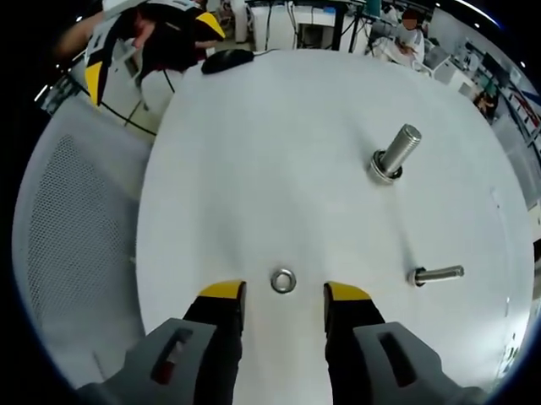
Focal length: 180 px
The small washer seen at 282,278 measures 1.9 cm across.
